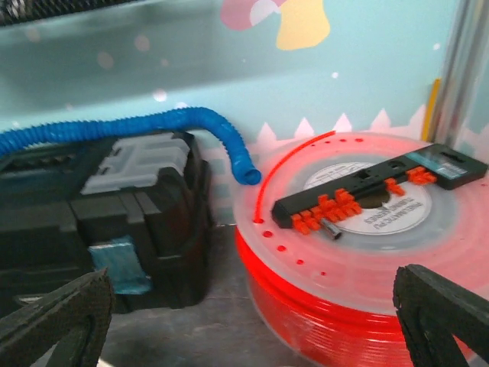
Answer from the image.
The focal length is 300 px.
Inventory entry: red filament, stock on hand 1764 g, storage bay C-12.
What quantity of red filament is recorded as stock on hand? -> 1764 g
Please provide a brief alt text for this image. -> Toolbox, blue tube and red spool
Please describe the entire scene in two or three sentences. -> A black toolbox with a blue latch stands on a grey surface, with a blue corrugated tube lying across the top. To its right is a large round spool with a clear face and red material, on which rests a black tool with orange-red tabs. A pale blue panel with pastel decorations is behind them, and dark gripper fingers appear at the lower edges.
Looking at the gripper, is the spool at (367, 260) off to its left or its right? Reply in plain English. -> It's right for the spool at (367, 260).
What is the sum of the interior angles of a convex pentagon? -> The interior angles of a convex pentagon sum to 540 degrees.
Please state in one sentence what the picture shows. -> The picture shows a black toolbox and a blue corrugated tube next to a red and clear spool with a black tool lying on top of it.
